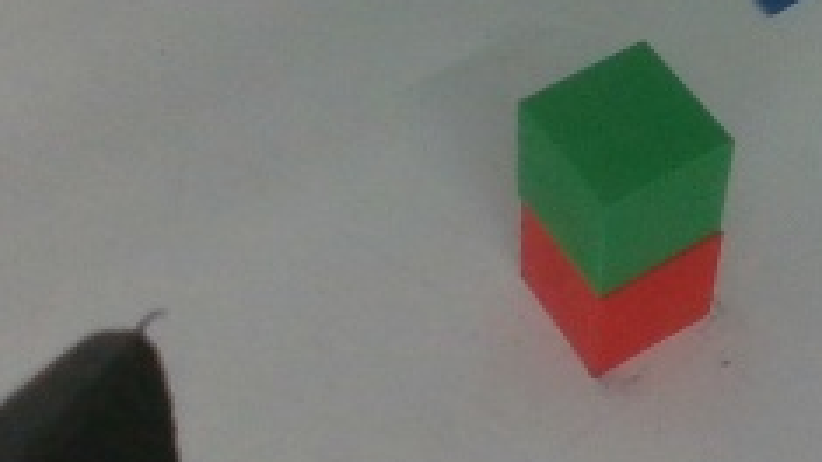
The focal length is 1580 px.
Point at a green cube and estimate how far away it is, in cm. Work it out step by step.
Position in the image: (620, 141)
Edge pixels: (570, 75), (677, 252)
Apparent span = √((677 - 570)² + (252 - 75)²) = 207 px
True span ≈ 6.7 cm
Distance = focal length × true span / apparent span = 1580 × 6.7 / 207 = 51.1 cm
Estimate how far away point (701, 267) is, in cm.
53.5
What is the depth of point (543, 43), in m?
0.646
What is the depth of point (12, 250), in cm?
57.9
